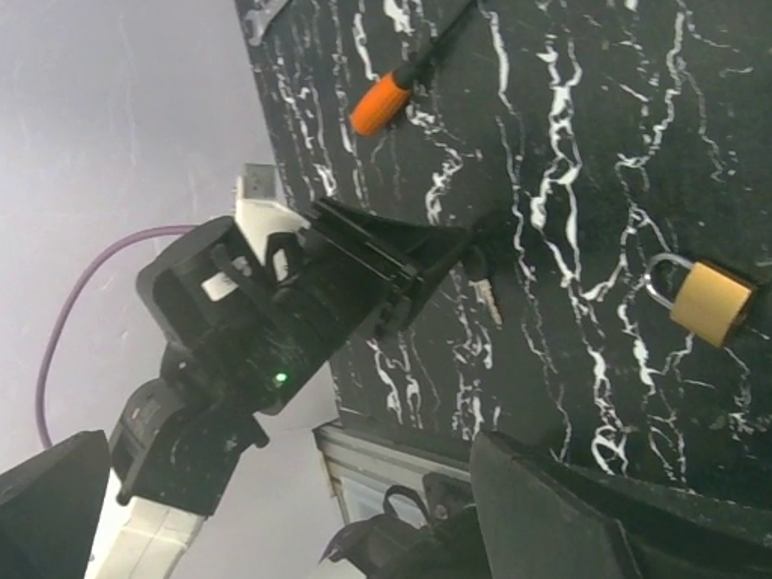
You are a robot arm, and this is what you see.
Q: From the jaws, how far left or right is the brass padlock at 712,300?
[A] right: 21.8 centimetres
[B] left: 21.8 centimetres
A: [A] right: 21.8 centimetres
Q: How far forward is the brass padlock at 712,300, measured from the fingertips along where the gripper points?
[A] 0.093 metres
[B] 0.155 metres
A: [B] 0.155 metres
